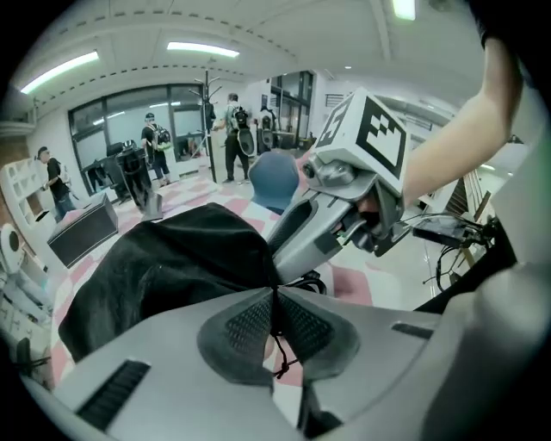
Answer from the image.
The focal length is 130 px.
is the spot at pixel (181, 174) behind the spot at pixel (309, 261) depth-wise
(a) Yes
(b) No
a
Which has the larger depth value, the spot at pixel (172, 121) or the spot at pixel (372, 126)?
(a) the spot at pixel (372, 126)
(b) the spot at pixel (172, 121)
b
Taking 40 inches as the threshold, is the spot at pixel (166, 195) beyond it from the camera?
(a) Yes
(b) No
b
Tell me if the spot at pixel (375, 129) is nearer to the camera than 1 inch.
(a) No
(b) Yes
a
Is the gap between the camera and the spot at pixel (195, 129) smaller than 60 inches?
(a) No
(b) Yes
a
